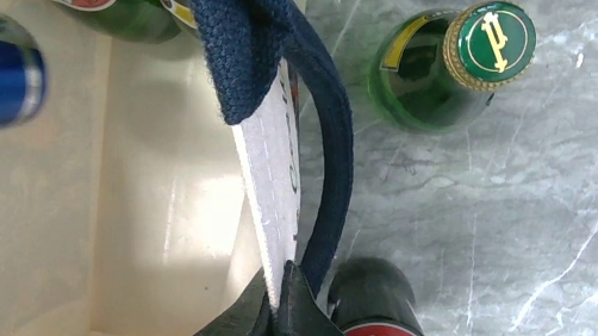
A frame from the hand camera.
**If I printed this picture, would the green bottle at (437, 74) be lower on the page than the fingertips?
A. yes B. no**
B. no

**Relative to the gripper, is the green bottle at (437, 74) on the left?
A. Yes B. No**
B. No

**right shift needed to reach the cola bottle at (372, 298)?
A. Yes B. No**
A. Yes

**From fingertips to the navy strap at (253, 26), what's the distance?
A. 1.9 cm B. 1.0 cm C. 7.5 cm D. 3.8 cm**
C. 7.5 cm

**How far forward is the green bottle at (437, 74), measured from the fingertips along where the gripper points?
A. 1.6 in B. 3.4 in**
B. 3.4 in

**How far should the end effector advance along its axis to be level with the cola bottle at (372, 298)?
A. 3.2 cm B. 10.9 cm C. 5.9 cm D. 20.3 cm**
C. 5.9 cm

